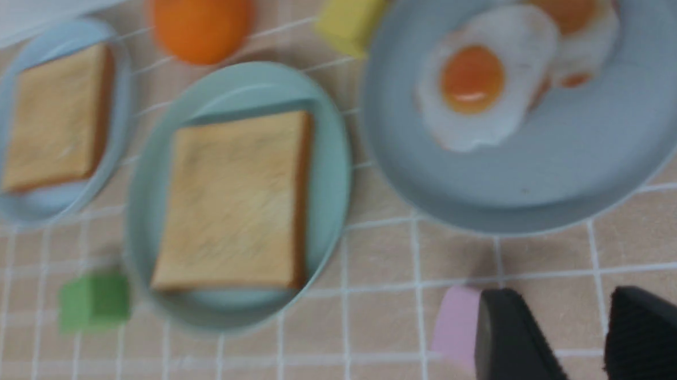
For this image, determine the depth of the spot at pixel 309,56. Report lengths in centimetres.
The depth is 38.5 centimetres.
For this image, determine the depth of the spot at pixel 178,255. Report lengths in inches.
Around 14.8 inches.
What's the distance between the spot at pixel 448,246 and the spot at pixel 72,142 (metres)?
0.342 metres or so.
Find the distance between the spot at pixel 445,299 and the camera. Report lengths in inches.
10.3 inches or so.
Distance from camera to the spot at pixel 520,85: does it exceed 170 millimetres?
yes
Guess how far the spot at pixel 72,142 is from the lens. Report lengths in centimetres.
Close to 45.9 centimetres.
